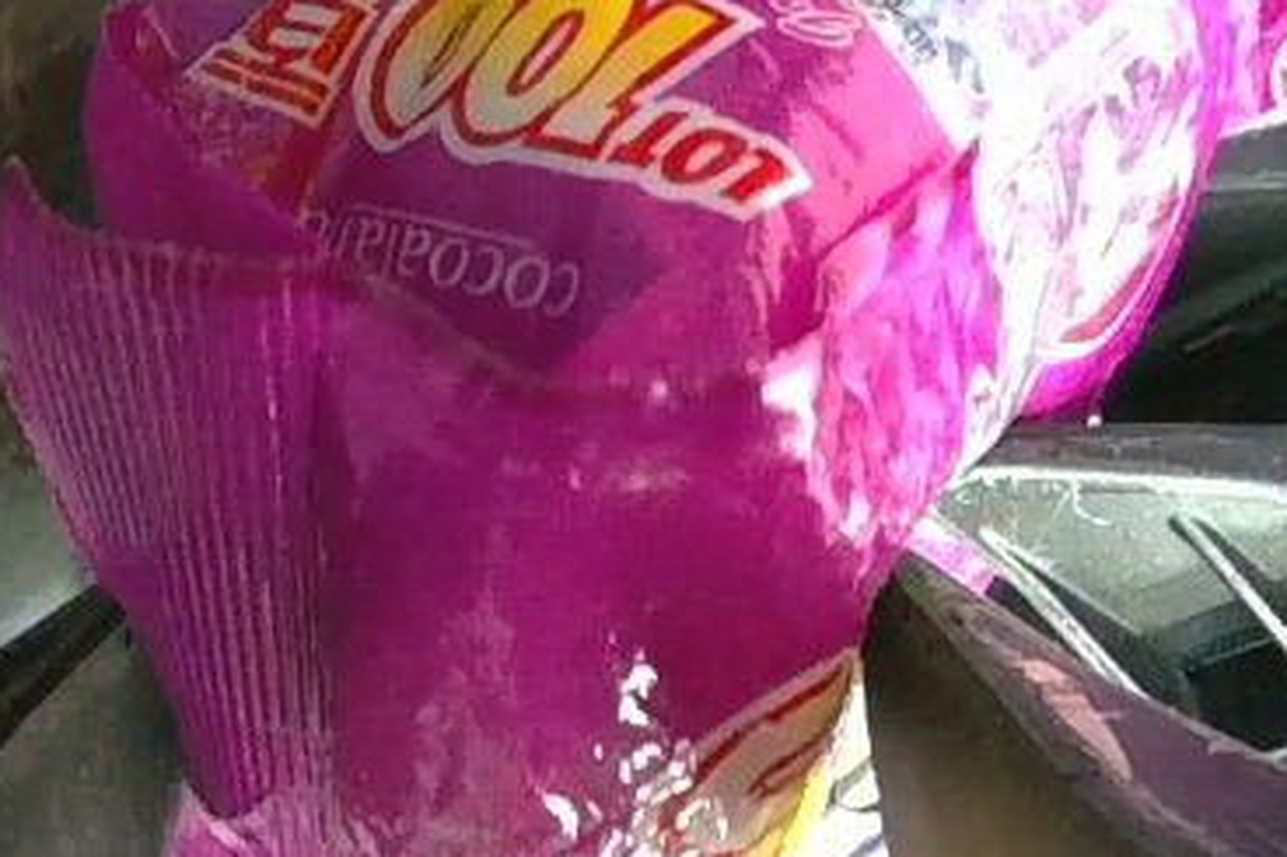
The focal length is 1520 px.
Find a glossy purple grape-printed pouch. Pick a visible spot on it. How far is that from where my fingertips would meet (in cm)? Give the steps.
Where the fingertips would meet: at (522, 586), depth ≈ 14.9 cm
Glossy purple grape-printed pouch: at (624, 215), depth ≈ 9.5 cm
Ahead = object depth - fingertip depth = 9.5 - 14.9 = -5.4 cm
Right of the fingertips ≈ 0.7 cm
Down from the fingertips ≈ -3.0 cm
Total distance = √(ahead² + right² + down²) = √((-5.4)² + 0.7² + (-3.0)²) = 6.2 cm
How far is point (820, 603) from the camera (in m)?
0.113
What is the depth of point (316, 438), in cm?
10.0
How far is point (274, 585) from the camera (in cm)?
10.7
